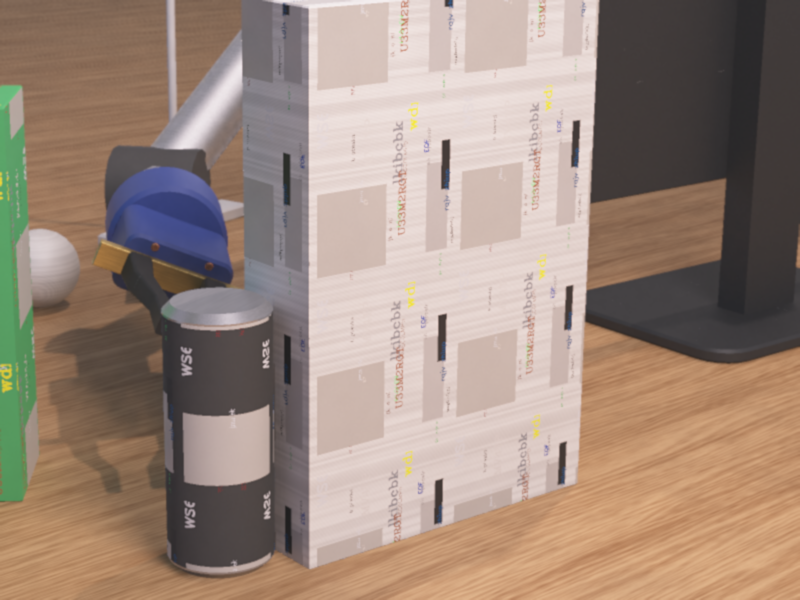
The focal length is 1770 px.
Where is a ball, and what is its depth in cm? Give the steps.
Position in the image: (52, 267)
Edge pixels: (53, 232), (56, 303)
Size in pixels = √((56 − 53)² + (303 − 232)²) = 71 px
True size ≈ 5.1 cm
Distance = focal length × true size ÷ size in pixels = 1770 × 5.1 ÷ 71 = 127.1 cm
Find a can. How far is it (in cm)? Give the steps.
Position in the image: (219, 431)
Edge pixels: (216, 288), (222, 577)
Size in pixels = √((222 − 216)² + (577 − 288)²) = 289 px
True size ≈ 13.9 cm
Distance = focal length × true size ÷ size in pixels = 1770 × 13.9 ÷ 289 = 85.1 cm
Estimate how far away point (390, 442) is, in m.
0.886
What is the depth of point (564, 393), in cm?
95.9
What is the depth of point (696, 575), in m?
0.872
